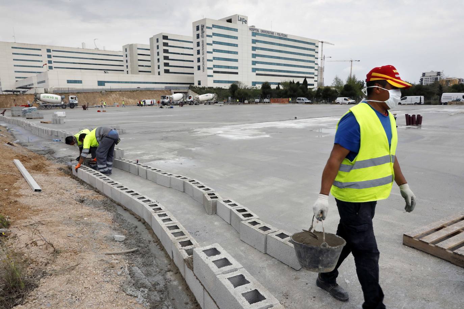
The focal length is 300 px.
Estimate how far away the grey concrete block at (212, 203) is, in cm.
486.3
